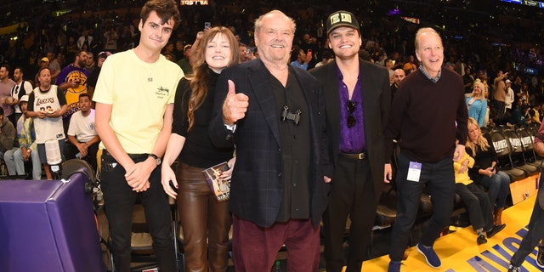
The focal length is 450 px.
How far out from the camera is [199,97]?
2.62m

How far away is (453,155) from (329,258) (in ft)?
4.34

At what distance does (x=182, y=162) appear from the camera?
2801 mm

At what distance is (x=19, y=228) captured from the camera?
7.80 ft

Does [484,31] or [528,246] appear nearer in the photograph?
[528,246]

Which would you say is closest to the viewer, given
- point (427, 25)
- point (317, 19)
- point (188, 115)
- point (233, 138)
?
point (233, 138)

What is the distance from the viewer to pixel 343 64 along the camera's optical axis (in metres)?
3.01

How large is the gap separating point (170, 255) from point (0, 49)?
13042mm

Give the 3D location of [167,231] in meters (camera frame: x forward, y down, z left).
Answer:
(2.83, 0.61, 0.67)

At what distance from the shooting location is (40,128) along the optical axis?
5.85m

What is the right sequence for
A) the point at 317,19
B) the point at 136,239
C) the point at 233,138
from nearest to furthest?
the point at 233,138, the point at 136,239, the point at 317,19

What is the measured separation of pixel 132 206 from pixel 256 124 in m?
1.05

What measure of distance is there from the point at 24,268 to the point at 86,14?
16679mm

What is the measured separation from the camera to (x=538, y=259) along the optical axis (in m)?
3.96

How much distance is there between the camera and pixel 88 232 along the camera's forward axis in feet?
9.00

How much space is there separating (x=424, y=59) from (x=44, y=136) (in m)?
4.86

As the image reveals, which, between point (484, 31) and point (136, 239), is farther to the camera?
point (484, 31)

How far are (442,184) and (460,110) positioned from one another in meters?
0.62

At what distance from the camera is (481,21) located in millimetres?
24766

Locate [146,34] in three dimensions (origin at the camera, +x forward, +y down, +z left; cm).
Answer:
(266, -61, 75)

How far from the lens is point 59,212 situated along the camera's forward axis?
237 centimetres

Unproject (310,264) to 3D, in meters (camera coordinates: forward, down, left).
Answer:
(2.49, 0.72, -0.22)
